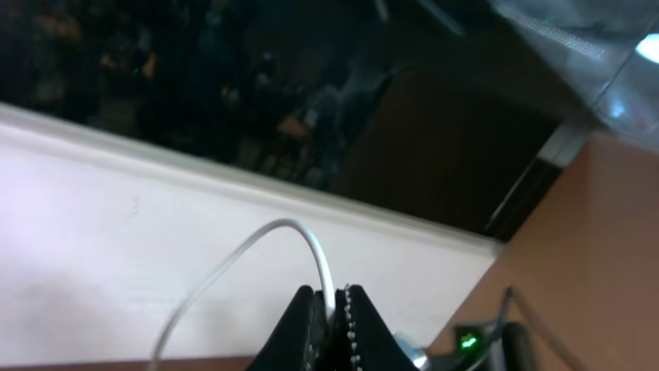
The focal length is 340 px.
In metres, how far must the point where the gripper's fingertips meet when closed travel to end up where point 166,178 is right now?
0.42

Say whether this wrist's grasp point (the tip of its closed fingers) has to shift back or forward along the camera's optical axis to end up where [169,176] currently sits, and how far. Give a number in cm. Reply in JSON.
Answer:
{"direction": "forward", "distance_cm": 35.7}

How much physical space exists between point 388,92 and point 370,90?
0.04 meters

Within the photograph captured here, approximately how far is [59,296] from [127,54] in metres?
0.35

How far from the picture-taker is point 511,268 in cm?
89.6

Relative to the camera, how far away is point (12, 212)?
15.42 inches

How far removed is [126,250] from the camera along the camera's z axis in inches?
18.62

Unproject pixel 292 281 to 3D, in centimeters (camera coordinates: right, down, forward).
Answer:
(-7.5, 18.5, 64.5)

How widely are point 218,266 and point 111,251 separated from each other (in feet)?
0.51

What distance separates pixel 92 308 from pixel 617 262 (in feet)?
3.32

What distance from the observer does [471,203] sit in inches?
33.61

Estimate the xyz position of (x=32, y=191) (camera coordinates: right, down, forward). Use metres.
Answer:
(-0.353, 0.006, 0.390)

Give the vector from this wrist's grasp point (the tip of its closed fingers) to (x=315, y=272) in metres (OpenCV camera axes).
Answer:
(-0.031, 0.137, 0.563)

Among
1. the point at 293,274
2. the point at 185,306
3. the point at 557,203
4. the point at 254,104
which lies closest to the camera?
the point at 254,104

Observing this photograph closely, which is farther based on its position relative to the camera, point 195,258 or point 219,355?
point 219,355

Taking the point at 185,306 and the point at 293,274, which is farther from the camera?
the point at 293,274

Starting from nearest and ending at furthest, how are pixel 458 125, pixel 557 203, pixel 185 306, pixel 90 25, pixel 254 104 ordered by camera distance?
pixel 90 25 < pixel 254 104 < pixel 185 306 < pixel 458 125 < pixel 557 203

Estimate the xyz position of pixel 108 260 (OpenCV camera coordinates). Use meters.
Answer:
(-0.316, 0.105, 0.469)

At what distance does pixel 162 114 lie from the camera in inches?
17.94

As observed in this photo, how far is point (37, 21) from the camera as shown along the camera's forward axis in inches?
14.24

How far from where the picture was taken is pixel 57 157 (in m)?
0.38

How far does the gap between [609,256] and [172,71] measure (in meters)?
0.93

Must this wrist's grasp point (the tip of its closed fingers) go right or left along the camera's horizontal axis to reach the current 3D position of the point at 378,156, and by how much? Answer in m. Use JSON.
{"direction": "right", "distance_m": 0.091}

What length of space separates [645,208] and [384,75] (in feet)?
2.11

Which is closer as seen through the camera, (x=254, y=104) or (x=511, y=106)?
(x=254, y=104)

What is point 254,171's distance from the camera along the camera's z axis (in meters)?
0.56

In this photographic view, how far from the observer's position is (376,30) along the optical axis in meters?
0.53
